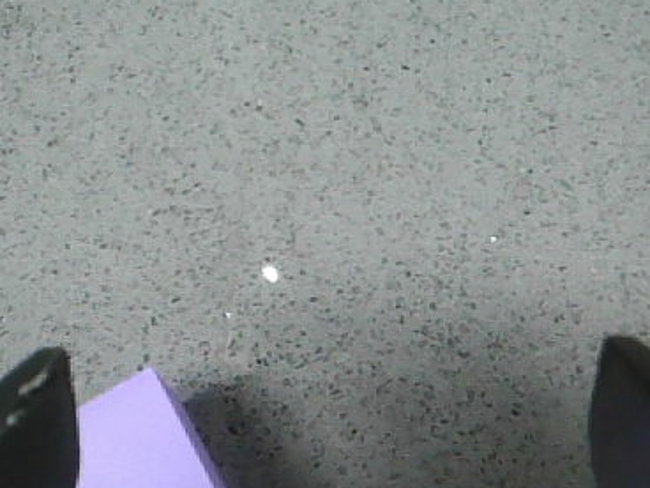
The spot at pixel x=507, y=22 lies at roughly thirty-six centimetres from the camera.
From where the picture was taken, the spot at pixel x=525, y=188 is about thirty-three centimetres away.
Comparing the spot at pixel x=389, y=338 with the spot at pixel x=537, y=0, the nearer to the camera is the spot at pixel x=389, y=338.
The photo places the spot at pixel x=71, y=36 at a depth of thirty-five centimetres.
